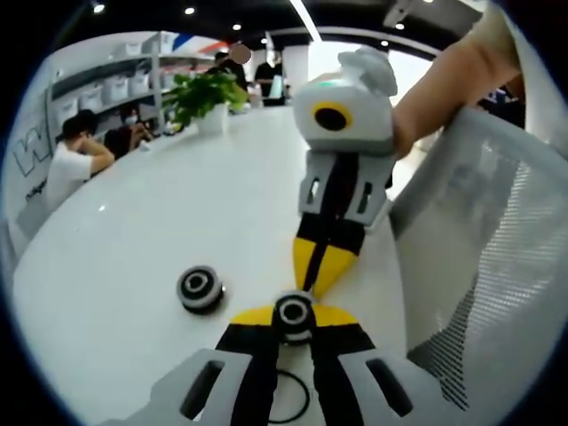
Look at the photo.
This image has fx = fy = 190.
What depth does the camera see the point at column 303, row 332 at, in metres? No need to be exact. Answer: 0.11 m
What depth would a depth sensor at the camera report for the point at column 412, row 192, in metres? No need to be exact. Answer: 0.21 m
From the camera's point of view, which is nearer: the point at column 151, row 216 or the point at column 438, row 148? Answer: the point at column 438, row 148
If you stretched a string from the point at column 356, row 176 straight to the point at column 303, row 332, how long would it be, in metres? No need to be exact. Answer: 0.14 m
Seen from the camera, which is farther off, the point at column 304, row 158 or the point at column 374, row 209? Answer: the point at column 304, row 158
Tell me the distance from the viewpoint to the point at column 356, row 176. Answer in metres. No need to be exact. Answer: 0.16 m
